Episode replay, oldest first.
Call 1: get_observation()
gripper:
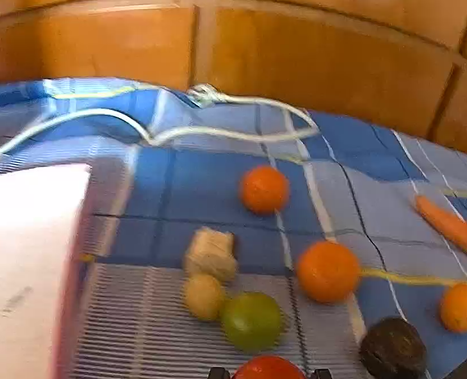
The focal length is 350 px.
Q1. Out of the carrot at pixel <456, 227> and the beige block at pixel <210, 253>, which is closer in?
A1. beige block

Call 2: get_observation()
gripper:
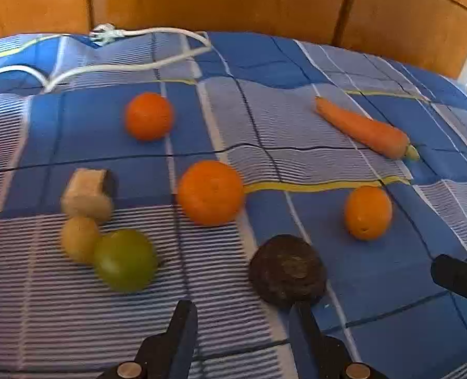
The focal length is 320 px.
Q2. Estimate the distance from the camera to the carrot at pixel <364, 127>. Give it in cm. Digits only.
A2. 28.3

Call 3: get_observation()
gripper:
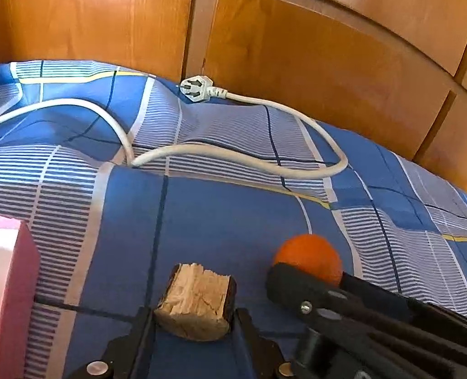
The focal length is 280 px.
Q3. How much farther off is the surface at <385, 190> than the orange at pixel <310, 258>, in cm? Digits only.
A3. 13.6

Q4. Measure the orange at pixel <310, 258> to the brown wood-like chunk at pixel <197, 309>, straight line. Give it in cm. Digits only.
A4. 6.3

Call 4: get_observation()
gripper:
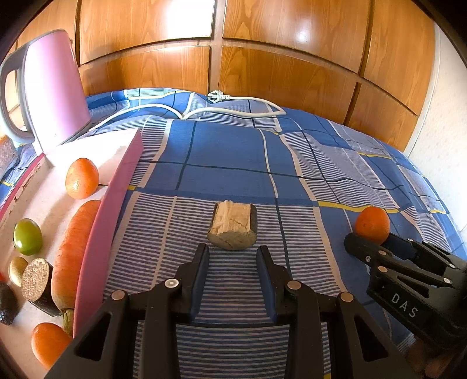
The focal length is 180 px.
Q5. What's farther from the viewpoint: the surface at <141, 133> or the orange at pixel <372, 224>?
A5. surface at <141, 133>

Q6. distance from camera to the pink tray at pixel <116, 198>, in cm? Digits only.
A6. 12.4

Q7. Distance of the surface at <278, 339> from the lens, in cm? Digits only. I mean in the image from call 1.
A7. 17.3

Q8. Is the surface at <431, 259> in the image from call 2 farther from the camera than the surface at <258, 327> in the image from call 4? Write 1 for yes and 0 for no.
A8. 1

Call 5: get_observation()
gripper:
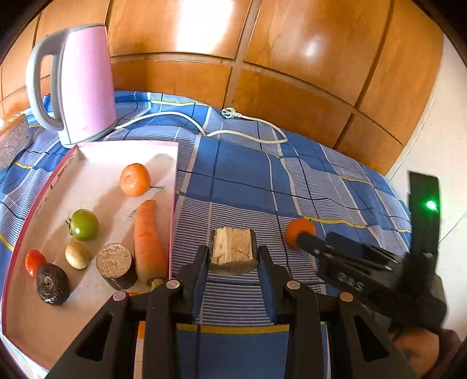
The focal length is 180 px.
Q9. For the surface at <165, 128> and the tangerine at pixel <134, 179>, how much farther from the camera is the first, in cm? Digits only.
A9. 11.5

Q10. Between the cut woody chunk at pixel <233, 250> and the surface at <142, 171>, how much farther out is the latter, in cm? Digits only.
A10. 8.1

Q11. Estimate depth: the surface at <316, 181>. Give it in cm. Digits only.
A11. 33.5

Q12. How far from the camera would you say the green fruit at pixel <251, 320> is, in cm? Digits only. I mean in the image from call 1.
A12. 16.9

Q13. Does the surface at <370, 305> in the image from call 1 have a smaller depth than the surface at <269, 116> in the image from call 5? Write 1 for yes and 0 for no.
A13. 1

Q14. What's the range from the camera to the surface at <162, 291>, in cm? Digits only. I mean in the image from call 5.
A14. 6.9

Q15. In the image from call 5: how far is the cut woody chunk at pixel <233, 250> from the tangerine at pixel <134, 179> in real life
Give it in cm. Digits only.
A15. 14.5

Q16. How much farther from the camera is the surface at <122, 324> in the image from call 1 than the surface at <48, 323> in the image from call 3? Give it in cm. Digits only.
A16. 8.8

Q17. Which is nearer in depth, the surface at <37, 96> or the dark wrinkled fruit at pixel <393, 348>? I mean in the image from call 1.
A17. dark wrinkled fruit at pixel <393, 348>

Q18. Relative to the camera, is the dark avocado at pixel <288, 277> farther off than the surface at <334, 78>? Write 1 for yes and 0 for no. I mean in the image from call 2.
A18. 0

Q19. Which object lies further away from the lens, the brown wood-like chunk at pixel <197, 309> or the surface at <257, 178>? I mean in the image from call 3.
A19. surface at <257, 178>

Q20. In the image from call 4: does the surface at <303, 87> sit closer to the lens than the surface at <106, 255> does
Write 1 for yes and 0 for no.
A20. 0

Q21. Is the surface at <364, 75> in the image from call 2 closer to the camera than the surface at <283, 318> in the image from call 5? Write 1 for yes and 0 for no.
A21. 0

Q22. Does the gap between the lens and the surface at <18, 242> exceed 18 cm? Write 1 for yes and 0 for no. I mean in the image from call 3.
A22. 0

